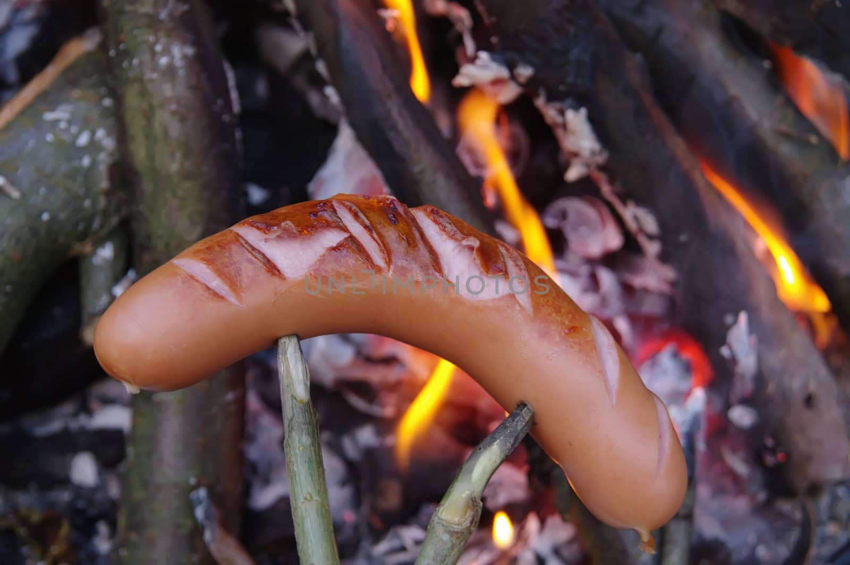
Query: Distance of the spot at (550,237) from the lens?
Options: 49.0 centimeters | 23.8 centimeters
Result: 23.8 centimeters
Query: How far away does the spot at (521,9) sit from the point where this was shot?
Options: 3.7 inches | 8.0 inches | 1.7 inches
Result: 8.0 inches
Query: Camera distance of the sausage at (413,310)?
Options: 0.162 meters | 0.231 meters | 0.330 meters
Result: 0.162 meters
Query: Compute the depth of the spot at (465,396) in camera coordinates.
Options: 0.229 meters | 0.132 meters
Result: 0.229 meters
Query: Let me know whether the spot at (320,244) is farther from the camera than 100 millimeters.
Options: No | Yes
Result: Yes
